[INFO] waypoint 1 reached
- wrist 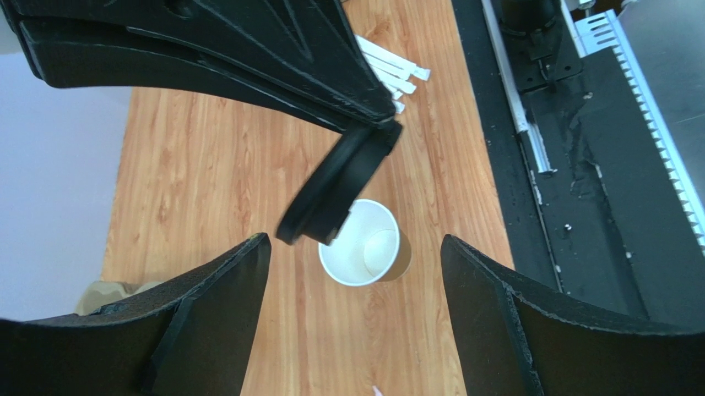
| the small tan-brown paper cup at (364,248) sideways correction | Right by 0.008 m. |
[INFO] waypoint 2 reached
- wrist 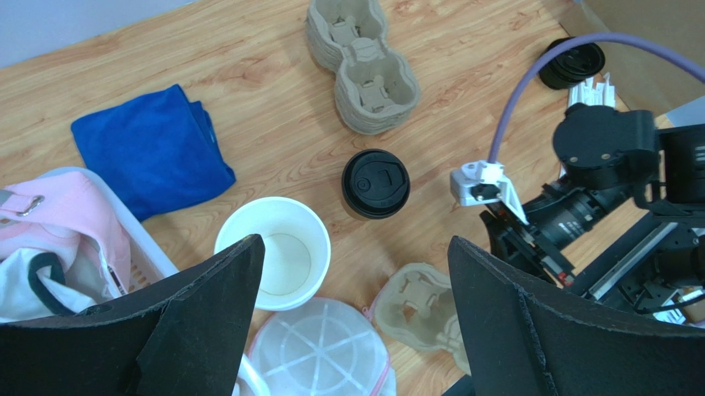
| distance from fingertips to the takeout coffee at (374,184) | 0.293 m. |
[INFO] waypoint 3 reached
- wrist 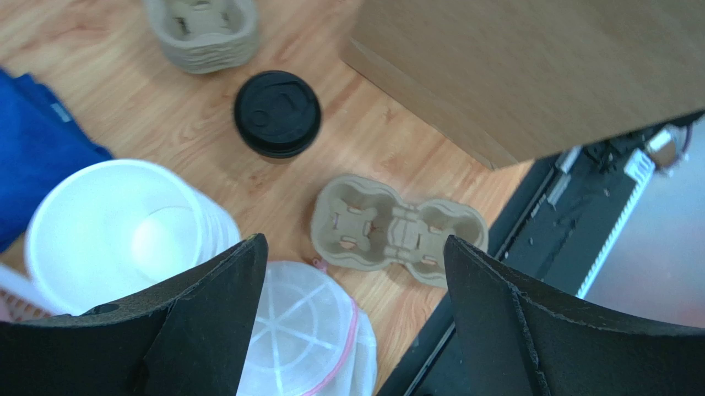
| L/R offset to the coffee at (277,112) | Left by 0.079 m. |
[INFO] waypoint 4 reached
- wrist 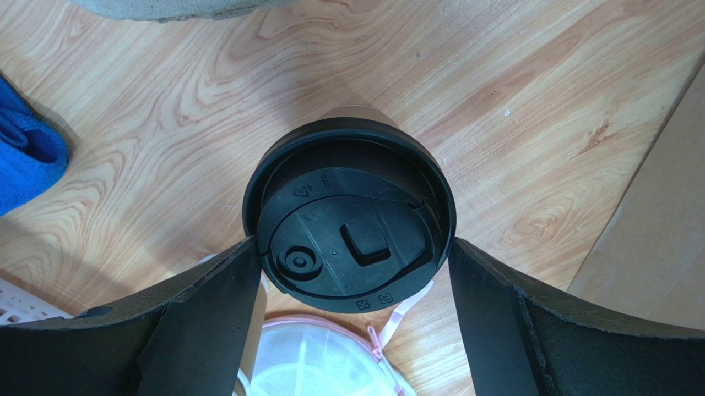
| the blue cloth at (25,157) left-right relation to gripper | Left. |
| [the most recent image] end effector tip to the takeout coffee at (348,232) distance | 0.016 m. |
